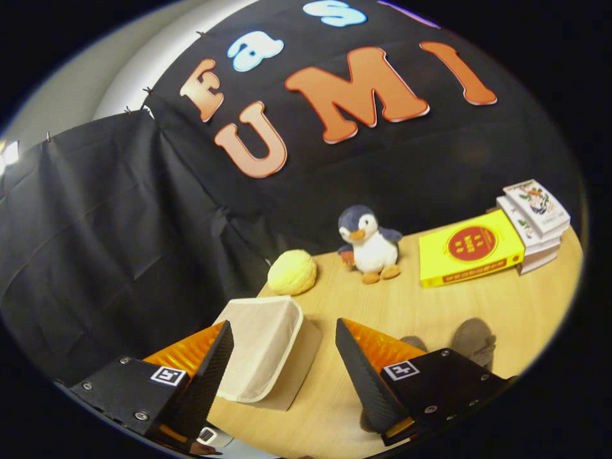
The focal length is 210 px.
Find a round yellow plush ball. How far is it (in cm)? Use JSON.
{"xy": [292, 271], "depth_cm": 60.0}
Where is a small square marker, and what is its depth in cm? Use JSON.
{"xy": [400, 370], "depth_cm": 6.2}
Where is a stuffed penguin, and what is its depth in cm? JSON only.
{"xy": [371, 244], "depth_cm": 46.8}
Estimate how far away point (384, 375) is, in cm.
6.4
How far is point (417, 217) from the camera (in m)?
0.631
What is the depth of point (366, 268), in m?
0.485
